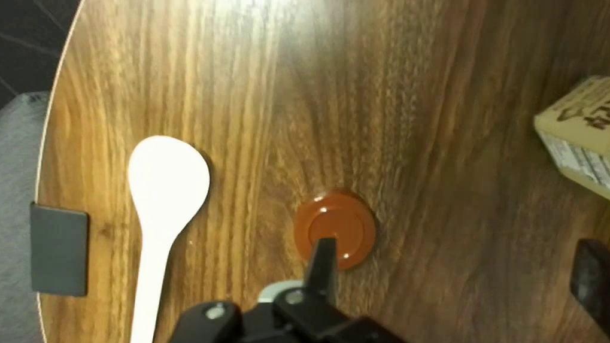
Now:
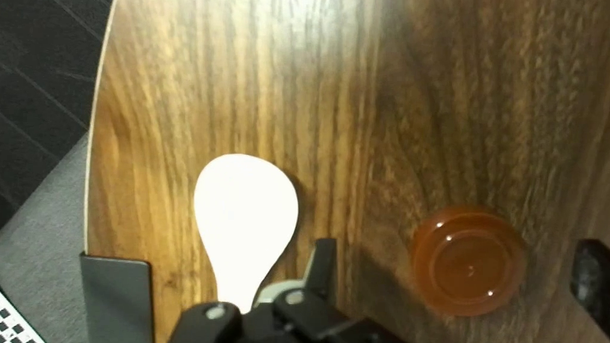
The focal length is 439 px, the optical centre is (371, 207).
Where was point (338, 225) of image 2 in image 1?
[240, 196]
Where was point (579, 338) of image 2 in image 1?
[417, 295]
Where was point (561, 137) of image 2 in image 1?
[404, 146]
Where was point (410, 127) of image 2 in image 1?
[297, 129]
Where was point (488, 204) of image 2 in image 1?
[352, 190]
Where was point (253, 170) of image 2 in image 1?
[177, 150]
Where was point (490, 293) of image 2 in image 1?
[347, 254]
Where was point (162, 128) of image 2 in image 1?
[107, 111]
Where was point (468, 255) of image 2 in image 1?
[333, 224]
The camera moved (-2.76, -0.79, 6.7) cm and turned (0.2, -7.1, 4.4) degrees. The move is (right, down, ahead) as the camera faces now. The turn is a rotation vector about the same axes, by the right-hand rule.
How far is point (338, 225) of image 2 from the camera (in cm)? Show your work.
Same point in image 1: (240, 196)
Lens distortion: small
With the camera's turn undone = (240, 196) rotated by (-0.2, 7.1, -4.4) degrees = (297, 206)
Disparity in x = 297 - 338 = -41 px
Pixels from centre = 297 - 371 = -74 px
Depth = (focal length * move right - pixels from centre * move ahead) / disparity = (439 * (-2.76) - (-74) * 6.7) / (-41) = (-1211.64 - (-495.8)) / (-41) = -715.84 / (-41) = 17.5 cm
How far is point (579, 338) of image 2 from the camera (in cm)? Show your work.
Same point in image 1: (417, 295)
Lens distortion: small
With the camera's turn undone = (417, 295) rotated by (-0.2, 7.1, -4.4) degrees = (480, 293)
Disparity in x = 480 - 579 = -99 px
Pixels from centre = 480 - 371 = 109 px
Depth = (focal length * move right - pixels from centre * move ahead) / disparity = (439 * (-2.76) - 109 * 6.7) / (-99) = (-1211.64 - 730.3) / (-99) = -1941.94 / (-99) = 19.6 cm
